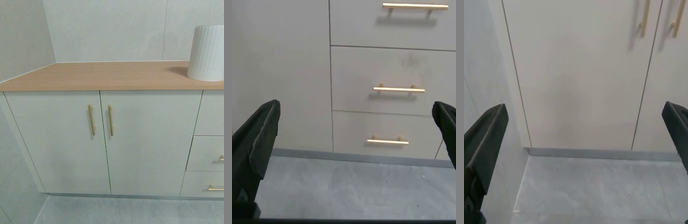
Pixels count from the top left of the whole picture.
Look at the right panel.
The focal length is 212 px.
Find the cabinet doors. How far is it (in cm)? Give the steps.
Position in the image: (584, 71)
Edge pixels: (518, 74), (646, 74)
Apparent size = 646 - 518 = 128 px
Actual size ~ 39.0 cm
Distance = focal length * actual size / apparent size = 212 * 39.0 / 128 = 64.6 cm
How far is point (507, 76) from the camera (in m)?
0.660
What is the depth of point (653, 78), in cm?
64.2
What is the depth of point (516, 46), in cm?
60.0
